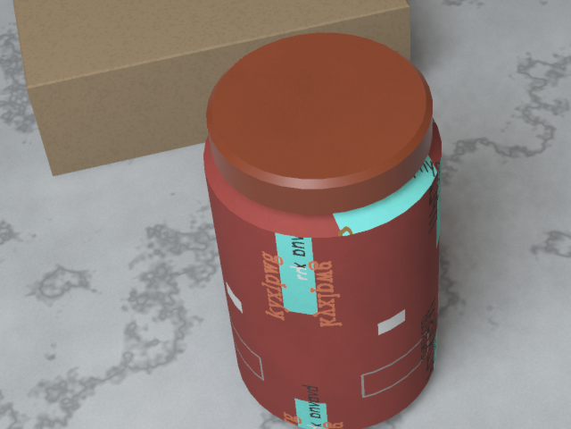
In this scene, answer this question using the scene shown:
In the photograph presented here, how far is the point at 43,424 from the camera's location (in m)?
0.475

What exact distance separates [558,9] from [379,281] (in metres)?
0.267

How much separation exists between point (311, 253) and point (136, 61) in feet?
0.583

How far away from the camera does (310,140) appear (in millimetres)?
378

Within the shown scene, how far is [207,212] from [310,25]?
0.296ft

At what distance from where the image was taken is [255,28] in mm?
538

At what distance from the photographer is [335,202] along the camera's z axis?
372 mm

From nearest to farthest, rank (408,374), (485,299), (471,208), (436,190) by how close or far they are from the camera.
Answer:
(436,190)
(408,374)
(485,299)
(471,208)

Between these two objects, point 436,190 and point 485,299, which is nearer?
point 436,190

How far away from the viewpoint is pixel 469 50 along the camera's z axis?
59.9 centimetres

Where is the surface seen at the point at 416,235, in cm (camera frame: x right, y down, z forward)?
(4.1, 0.7, 39.7)

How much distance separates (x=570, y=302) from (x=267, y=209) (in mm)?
166

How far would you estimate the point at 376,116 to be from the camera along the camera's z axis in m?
0.383

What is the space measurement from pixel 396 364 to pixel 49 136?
19.6cm

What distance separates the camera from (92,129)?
1.797 ft

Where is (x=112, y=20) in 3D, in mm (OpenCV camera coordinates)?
(-75, -84, 549)

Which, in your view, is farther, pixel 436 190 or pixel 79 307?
pixel 79 307

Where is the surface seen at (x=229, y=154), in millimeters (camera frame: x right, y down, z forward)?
(-17, -18, 378)

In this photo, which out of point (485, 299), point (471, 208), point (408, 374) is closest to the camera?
point (408, 374)

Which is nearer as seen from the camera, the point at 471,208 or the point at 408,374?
the point at 408,374

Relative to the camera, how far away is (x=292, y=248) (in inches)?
15.13

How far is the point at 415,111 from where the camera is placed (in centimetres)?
38.3

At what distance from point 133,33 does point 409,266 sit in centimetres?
19.6
